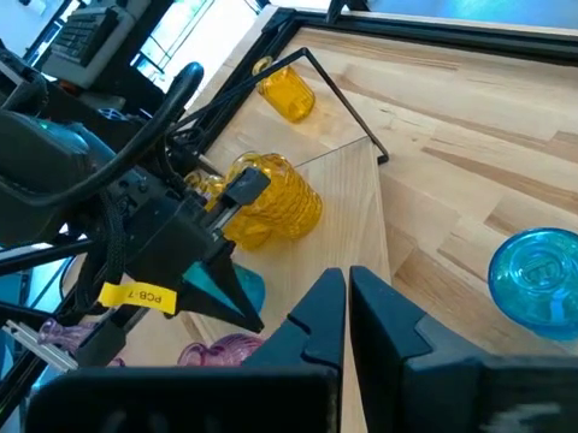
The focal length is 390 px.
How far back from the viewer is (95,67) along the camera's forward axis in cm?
99.3

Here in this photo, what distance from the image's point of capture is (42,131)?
19.3 cm

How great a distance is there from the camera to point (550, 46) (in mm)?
389

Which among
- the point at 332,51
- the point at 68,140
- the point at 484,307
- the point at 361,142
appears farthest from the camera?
the point at 332,51

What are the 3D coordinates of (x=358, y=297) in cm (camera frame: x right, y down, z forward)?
(1.5, 1.8, 8.4)

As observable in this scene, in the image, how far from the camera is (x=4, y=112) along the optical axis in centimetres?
18.7

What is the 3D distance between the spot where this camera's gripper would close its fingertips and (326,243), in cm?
30.6

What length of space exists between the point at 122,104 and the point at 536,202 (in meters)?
1.018

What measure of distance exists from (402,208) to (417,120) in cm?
11.9

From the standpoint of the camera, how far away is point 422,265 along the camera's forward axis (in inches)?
15.18

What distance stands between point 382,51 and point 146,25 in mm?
716

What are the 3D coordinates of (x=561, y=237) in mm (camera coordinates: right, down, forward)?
(179, 14, 246)

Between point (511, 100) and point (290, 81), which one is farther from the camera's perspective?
point (290, 81)

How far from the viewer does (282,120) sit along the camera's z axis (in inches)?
25.14

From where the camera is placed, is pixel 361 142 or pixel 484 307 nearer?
pixel 484 307

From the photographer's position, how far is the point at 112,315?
0.267 metres

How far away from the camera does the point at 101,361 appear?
0.265m

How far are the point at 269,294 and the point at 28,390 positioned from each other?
0.652 meters

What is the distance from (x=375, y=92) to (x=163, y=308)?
1.347ft

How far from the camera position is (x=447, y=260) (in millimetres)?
372

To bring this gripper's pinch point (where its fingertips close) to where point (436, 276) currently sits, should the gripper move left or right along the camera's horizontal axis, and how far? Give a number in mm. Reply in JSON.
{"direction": "right", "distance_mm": 127}

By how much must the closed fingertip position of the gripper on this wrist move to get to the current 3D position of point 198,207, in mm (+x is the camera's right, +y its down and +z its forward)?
(-72, -24, 140)

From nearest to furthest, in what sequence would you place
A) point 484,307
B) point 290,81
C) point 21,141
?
point 21,141
point 484,307
point 290,81

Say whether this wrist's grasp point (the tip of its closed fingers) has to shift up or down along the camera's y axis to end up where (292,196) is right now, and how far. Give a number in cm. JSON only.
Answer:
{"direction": "up", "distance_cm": 3.8}

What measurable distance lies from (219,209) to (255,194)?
2.9cm

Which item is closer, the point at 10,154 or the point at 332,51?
the point at 10,154

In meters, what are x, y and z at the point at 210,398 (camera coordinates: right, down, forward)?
(-0.007, 0.016, 0.035)
